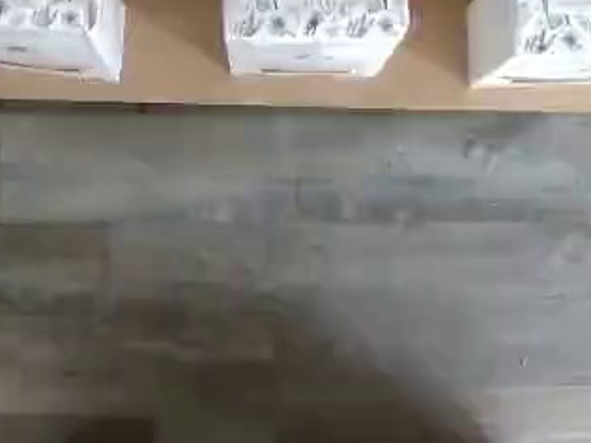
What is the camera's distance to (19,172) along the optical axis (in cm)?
99.7

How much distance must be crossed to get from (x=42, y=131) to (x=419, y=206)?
13.48 inches

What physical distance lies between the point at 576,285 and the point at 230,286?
0.30m

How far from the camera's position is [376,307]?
100.4cm

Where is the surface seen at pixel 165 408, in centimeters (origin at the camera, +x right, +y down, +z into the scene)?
(-11.7, 16.8, 100.3)

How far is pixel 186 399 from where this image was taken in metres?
1.00

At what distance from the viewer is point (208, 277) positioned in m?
1.00

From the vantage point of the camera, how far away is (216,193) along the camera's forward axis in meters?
1.00

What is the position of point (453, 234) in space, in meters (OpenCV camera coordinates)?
(0.139, 0.012, 1.003)

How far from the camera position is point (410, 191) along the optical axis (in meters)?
1.00

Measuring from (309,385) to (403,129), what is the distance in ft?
0.79

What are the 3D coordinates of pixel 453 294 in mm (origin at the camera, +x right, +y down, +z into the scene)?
(139, 65, 1004)

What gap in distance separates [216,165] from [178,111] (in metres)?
0.06

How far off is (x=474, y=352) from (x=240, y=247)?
227 mm

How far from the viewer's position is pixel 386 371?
3.296 feet

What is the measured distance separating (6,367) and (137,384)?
0.392 feet

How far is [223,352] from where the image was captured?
3.291ft

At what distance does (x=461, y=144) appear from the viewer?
1.00m
